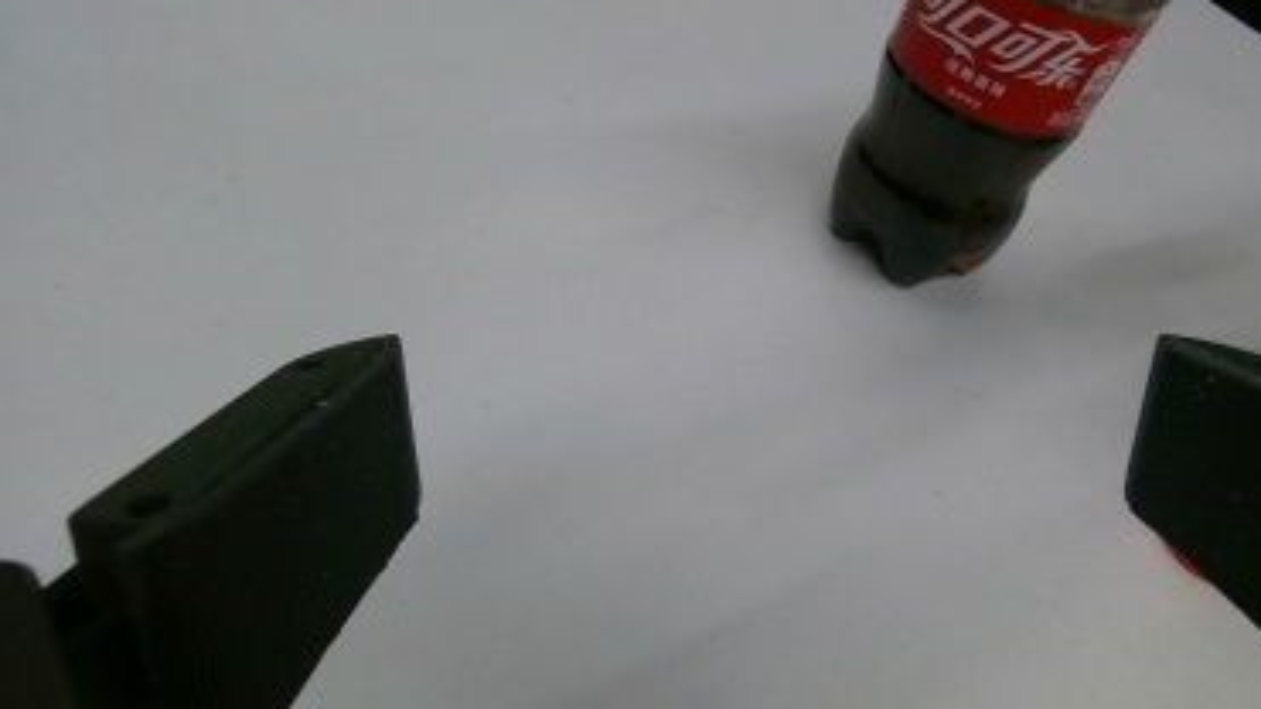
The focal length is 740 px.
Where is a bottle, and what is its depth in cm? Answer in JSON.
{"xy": [1027, 22], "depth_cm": 17.9}
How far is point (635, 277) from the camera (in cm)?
22.5
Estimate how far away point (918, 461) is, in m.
0.21
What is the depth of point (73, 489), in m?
0.15
